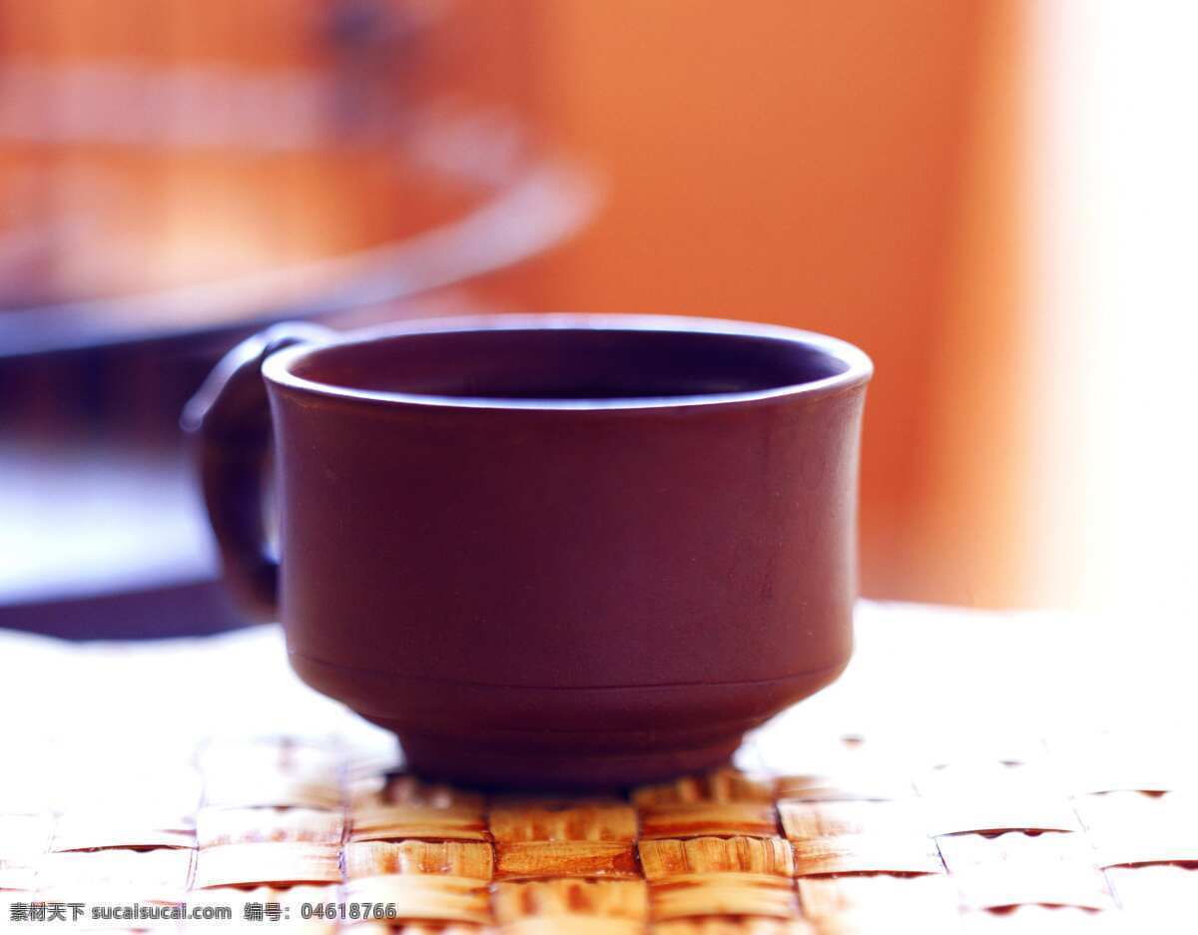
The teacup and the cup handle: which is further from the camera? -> The cup handle.
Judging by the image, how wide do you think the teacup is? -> 3.0 inches.
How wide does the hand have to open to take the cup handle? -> 0.4 inches.
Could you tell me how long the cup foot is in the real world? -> 1.5 inches.
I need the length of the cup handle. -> 1.4 inches.
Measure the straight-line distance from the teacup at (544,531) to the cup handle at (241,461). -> 2.5 inches.
